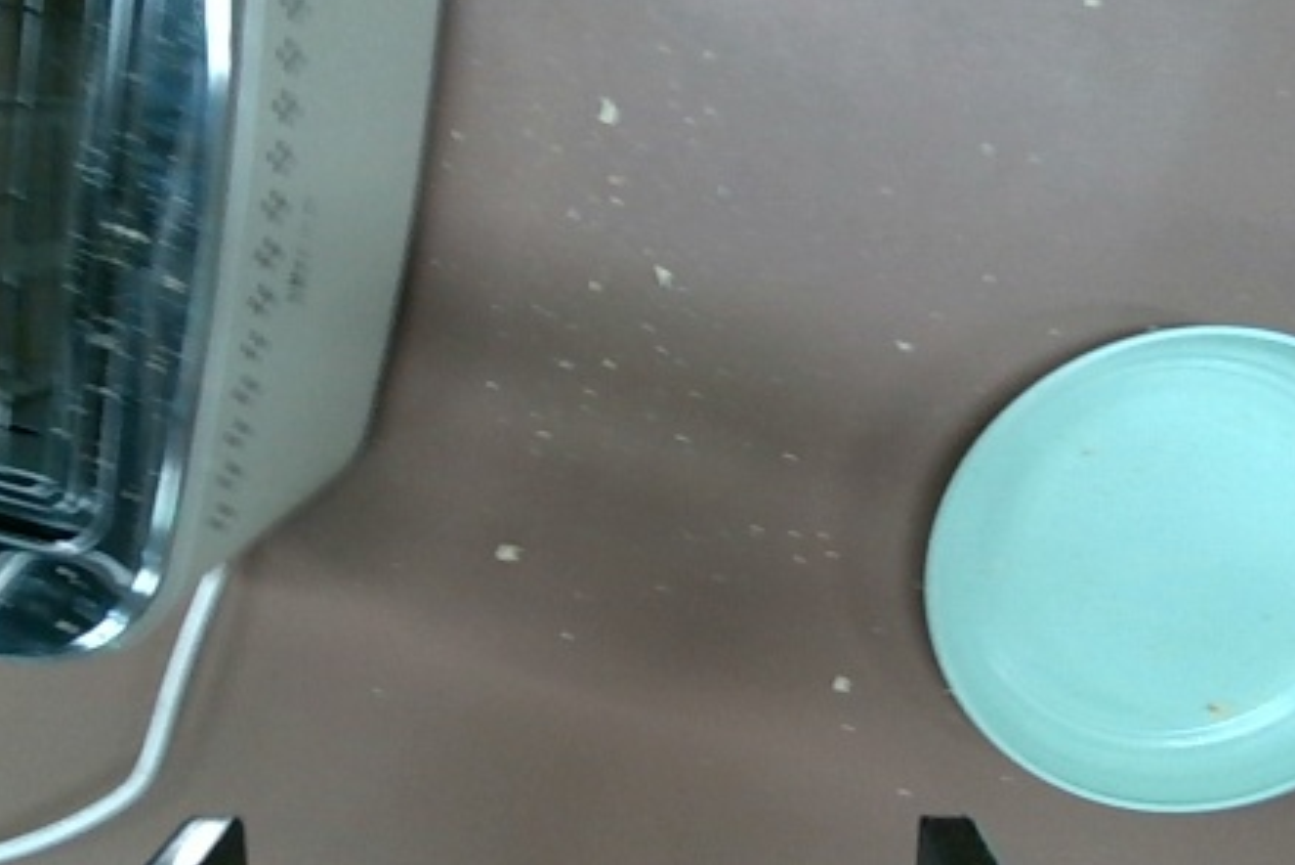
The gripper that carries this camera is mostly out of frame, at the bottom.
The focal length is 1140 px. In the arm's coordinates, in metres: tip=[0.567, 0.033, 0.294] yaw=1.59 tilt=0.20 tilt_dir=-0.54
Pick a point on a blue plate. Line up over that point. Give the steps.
Blue plate: at (1196, 546)
Spot straight below the gripper: (712, 372)
Offset right in the picture ≈ 0.192 m
Offset up in the picture ≈ -0.069 m
Picture right, in the arm's axes = (cos(yaw), sin(yaw)) = (cos(1.59), sin(1.59)) = (-0.019, 1.000)
Picture up, in the arm's axes = (-sin(yaw), cos(yaw)) = (-1.000, -0.019)
Move = offset right × picture right + offset up × picture up = 0.192 × (-0.019, 1.000) + (-0.069) × (-1.000, -0.019) = (0.065, 0.193) m
Target = tip + move = (0.567, 0.033) + (0.065, 0.193) = (0.632, 0.226) m
Length of the move = √(0.065² + 0.193²) = 0.204 m
Lined up before the move (within 0.02 m)? 0.204 ≥ 0.02, so no
